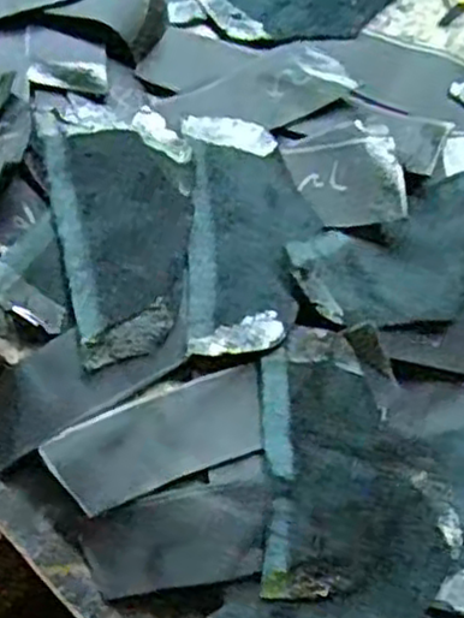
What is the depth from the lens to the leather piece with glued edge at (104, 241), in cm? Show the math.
Edges: (46, 110), (101, 368)
Real size across the view ≈ 9.2 cm
Size in pixels = √((101 - 46)² + (368 - 110)²) = 264 px
Focal length ≈ 860 px
Depth = focal length · real size / size in pixels = 860 · 9.2 / 264 = 30.0 cm
